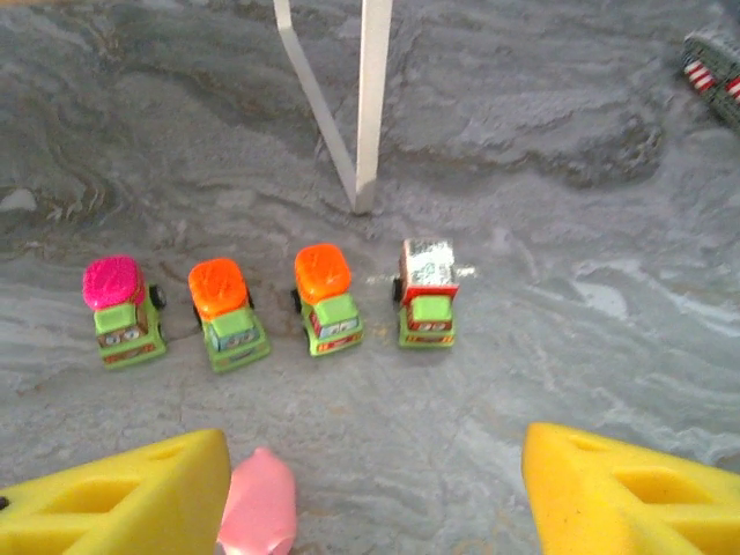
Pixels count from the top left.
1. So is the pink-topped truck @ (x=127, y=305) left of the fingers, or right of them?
Left.
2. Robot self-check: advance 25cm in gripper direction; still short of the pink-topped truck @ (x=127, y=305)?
No.
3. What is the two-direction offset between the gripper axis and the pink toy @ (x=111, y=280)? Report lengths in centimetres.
Left by 12.7cm, down by 2.2cm.
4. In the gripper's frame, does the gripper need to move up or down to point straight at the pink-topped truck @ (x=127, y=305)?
Down.
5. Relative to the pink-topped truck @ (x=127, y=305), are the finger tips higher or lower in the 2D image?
Lower.
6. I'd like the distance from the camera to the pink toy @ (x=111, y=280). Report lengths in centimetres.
21.8cm.
